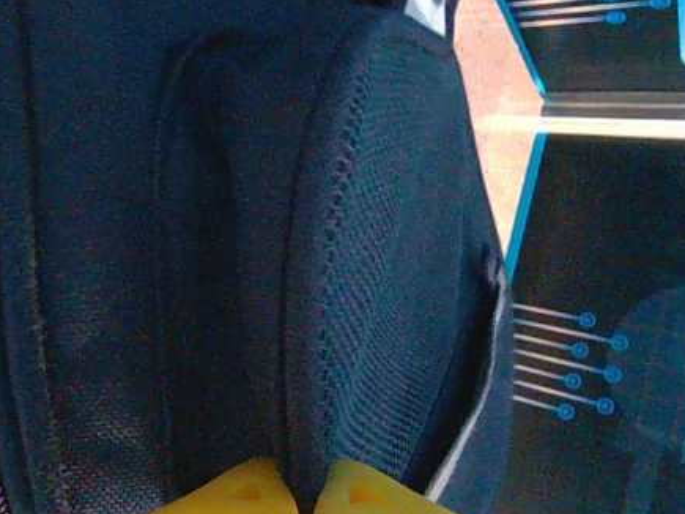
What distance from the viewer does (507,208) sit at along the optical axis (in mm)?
715

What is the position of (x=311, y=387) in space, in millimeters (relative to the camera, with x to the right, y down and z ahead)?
(-4, 18, 83)

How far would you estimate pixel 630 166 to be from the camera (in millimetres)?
758

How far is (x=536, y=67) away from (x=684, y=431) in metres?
0.435

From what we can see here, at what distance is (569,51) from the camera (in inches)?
27.22

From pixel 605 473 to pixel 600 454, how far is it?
2.0cm

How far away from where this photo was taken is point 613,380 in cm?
71.2

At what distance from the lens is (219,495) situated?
0.077 meters

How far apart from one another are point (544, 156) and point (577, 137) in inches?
1.75

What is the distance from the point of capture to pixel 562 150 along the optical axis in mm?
801

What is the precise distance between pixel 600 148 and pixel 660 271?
167mm

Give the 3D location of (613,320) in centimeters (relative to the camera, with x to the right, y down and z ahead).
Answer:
(31.2, 7.4, 72.8)

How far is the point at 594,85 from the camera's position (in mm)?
751

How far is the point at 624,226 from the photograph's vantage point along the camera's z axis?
29.36 inches

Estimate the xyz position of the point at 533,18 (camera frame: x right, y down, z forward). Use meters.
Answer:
(0.195, -0.245, 0.650)

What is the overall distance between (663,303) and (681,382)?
8.8 cm

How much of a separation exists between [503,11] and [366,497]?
2.044ft

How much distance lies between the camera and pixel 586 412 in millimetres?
717
